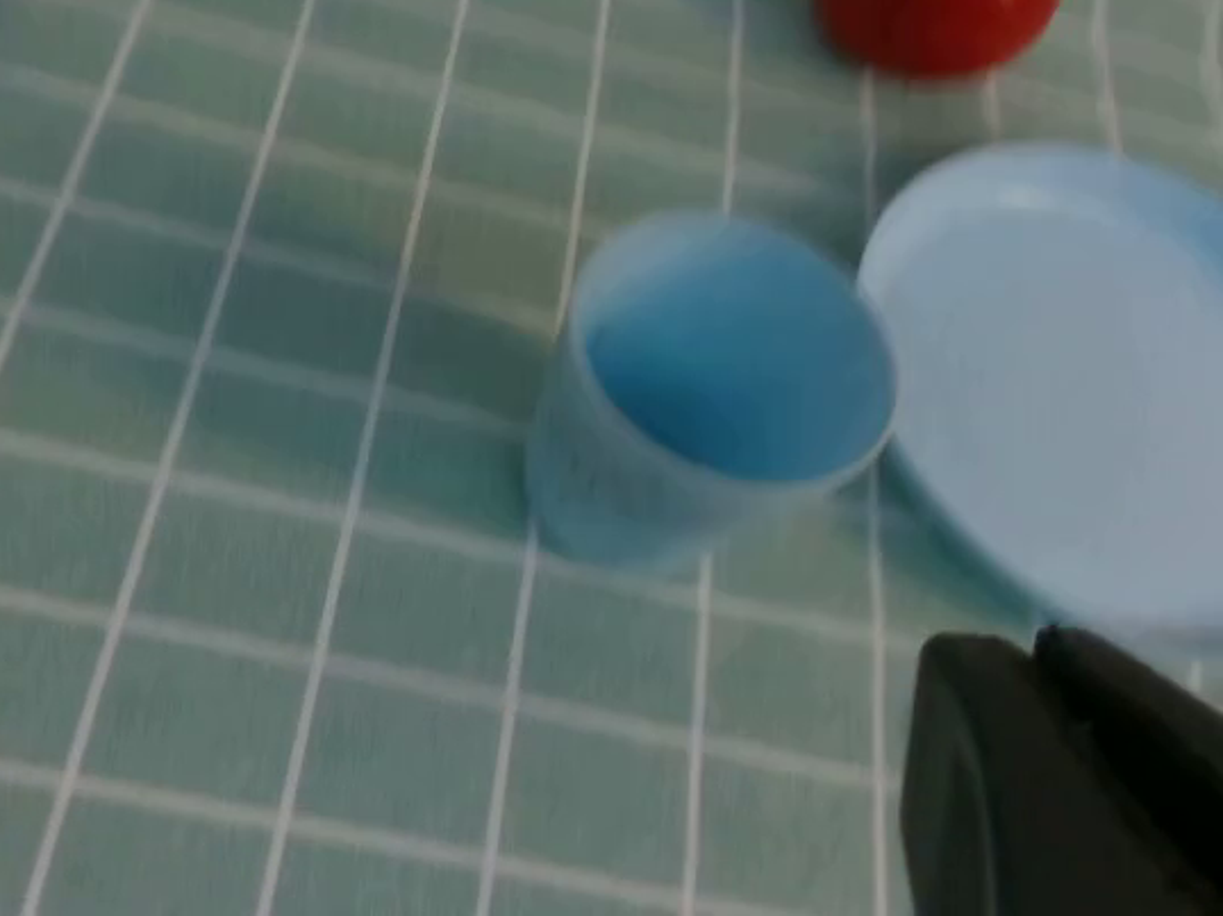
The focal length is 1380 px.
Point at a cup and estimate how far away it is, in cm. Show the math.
Position in the image: (714, 389)
Edges: (526, 457), (857, 295)
Apparent span = sqrt((857 - 526)**2 + (457 - 295)**2) = 369 px
Actual span ~ 9.5 cm
Distance = focal length * actual span / apparent span = 1380 * 9.5 / 369 = 35.5 cm
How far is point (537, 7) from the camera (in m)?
0.505
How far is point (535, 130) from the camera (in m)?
0.471
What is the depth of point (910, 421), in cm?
42.7
